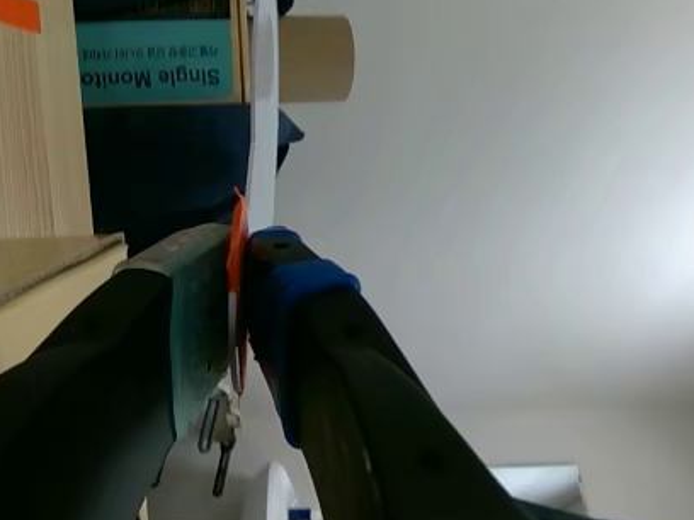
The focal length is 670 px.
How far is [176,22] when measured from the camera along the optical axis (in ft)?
1.726

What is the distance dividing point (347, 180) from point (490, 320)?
0.767 m

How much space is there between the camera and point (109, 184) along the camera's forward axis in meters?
0.526

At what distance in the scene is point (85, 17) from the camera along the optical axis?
512mm

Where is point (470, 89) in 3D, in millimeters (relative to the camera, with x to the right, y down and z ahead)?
(225, -314, 1226)

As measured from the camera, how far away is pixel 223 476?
2.576 metres

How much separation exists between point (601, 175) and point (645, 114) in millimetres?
182

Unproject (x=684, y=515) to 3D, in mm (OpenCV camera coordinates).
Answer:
(1179, 896, 2422)

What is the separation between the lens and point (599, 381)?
236.5 cm

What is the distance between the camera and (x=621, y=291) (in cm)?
184.6

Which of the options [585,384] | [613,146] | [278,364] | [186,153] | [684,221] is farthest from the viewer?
[585,384]

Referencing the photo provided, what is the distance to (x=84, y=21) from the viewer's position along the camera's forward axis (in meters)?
0.513

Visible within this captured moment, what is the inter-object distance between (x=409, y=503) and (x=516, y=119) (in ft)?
4.279

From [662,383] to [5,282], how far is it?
8.374 feet

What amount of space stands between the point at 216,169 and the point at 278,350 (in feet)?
1.523

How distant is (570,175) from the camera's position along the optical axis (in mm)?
1435

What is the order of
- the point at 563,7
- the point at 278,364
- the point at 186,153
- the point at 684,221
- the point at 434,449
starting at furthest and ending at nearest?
1. the point at 684,221
2. the point at 563,7
3. the point at 186,153
4. the point at 278,364
5. the point at 434,449

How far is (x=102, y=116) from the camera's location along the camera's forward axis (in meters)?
0.512

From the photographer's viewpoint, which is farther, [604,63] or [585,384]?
[585,384]

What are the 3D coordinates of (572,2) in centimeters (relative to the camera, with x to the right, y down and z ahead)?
(36.1, -41.5, 107.3)

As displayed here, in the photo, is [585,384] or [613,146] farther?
[585,384]

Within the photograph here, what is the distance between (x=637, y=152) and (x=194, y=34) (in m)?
1.102
